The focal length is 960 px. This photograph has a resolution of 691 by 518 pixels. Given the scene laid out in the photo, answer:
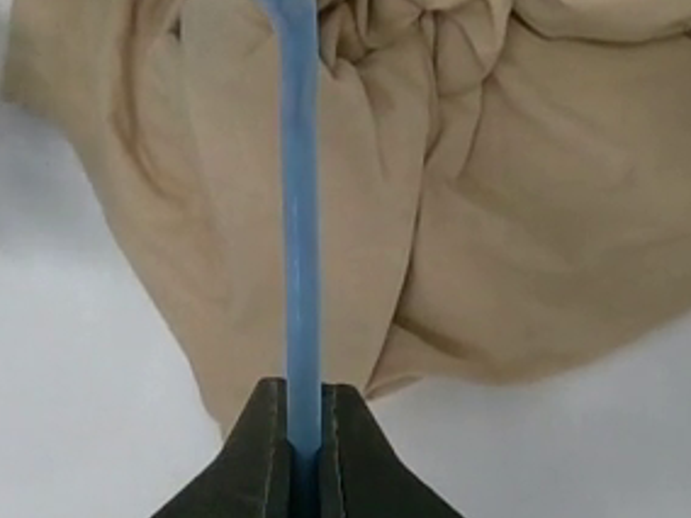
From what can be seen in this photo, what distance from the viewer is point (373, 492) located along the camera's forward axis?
9.6 centimetres

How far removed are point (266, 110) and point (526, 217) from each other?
0.116 metres

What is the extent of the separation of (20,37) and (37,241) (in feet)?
0.363

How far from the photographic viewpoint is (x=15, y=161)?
48.9 centimetres

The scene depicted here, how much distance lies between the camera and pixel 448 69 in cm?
38.2

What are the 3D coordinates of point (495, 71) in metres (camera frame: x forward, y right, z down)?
(0.397, 0.061, -0.077)

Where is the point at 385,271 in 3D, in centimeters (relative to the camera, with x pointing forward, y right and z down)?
(35.9, 1.5, 0.5)

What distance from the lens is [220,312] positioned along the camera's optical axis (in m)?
0.439

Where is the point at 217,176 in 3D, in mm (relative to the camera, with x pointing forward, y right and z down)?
(375, -50, -32)

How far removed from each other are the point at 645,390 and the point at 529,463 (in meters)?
0.055

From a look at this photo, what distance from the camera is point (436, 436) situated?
40.0 cm

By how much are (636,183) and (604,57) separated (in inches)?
2.14

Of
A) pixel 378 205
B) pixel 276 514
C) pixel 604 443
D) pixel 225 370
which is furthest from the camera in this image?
pixel 225 370

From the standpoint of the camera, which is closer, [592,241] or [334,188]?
[334,188]

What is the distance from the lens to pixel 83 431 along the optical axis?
1.490ft

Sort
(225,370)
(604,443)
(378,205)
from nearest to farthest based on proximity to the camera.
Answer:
(378,205) < (604,443) < (225,370)

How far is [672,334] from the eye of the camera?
378 millimetres

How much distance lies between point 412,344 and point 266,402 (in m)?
0.266

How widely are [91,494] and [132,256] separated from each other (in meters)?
0.114

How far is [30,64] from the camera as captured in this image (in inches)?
19.45

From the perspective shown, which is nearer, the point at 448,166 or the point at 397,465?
the point at 397,465

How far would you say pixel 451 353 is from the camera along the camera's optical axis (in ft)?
1.300
